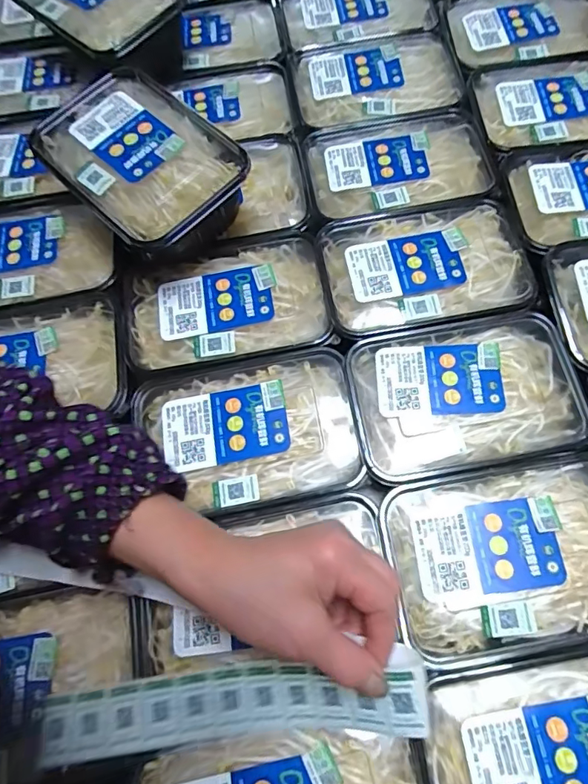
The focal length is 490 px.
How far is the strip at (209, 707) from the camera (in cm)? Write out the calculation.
Edges: (40, 722), (427, 690)
Real size ≈ 23.9 cm
Size in the image = √((427 - 40)² + (722 - 690)²) = 388 px
Distance from the camera = focal length · real size / size in the image = 490 · 23.9 / 388 = 30.2 cm
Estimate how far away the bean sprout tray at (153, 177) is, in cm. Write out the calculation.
Edges: (82, 91), (223, 232)
Real size ≈ 18.2 cm
Size in the image = √((223 - 82)² + (232 - 91)²) = 199 px
Distance from the camera = focal length · real size / size in the image = 490 · 18.2 / 199 = 44.8 cm
